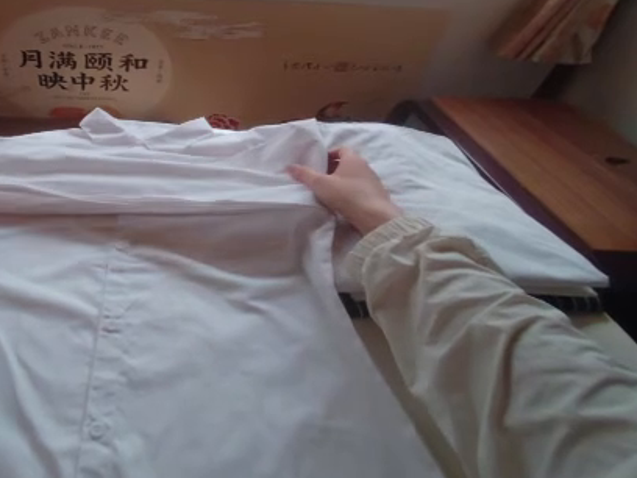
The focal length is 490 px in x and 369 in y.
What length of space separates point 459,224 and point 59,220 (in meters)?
0.414

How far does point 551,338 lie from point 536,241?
0.233 meters

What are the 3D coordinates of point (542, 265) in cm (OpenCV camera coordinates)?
(19.1, 2.1, 56.3)

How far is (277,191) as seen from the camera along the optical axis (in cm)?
55.8

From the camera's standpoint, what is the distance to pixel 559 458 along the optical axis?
1.171 feet

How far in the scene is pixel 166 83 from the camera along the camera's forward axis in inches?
53.93

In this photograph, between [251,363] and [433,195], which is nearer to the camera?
[251,363]

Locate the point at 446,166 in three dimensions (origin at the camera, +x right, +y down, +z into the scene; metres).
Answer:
(0.154, -0.122, 0.683)

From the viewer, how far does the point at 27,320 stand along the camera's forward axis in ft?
1.400

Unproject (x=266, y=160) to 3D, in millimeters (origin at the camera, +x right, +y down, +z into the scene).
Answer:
(-58, -124, 626)

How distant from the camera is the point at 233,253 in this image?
537 mm

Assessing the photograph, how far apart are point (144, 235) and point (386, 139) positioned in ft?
1.143

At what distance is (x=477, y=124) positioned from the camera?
1.433 meters

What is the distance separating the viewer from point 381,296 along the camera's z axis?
1.513 ft

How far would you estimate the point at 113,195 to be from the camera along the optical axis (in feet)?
1.724

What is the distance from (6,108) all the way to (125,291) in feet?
4.463

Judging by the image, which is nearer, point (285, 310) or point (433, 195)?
point (285, 310)

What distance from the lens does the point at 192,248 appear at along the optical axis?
529 millimetres

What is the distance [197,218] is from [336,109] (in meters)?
1.249

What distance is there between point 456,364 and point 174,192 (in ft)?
1.004
